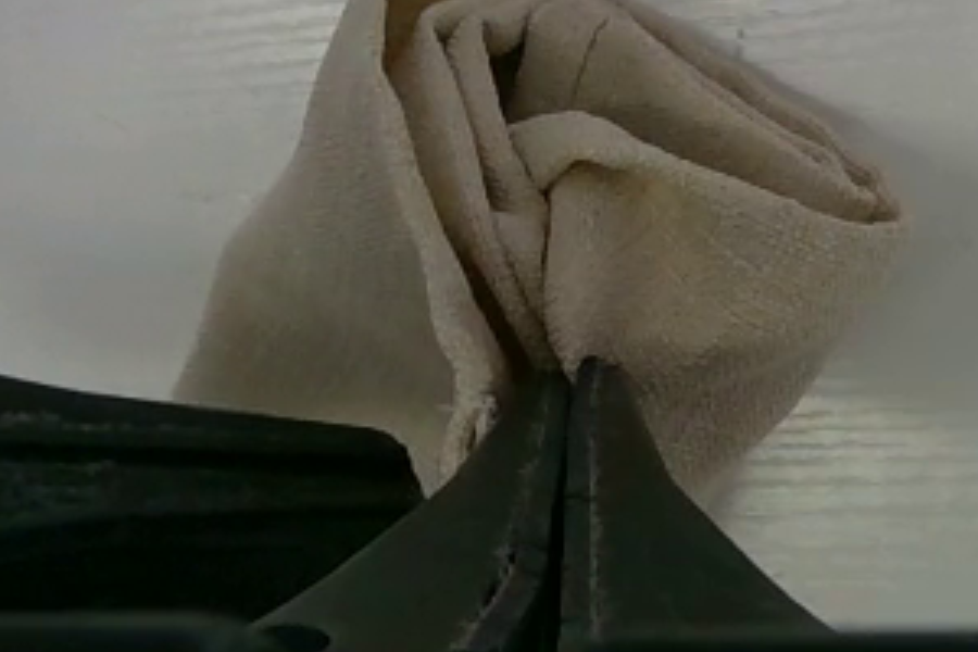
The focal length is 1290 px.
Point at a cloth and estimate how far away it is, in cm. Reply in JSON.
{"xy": [539, 177], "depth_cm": 15.4}
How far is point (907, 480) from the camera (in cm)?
19.1
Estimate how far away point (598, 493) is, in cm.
10.3
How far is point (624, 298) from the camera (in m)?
0.149
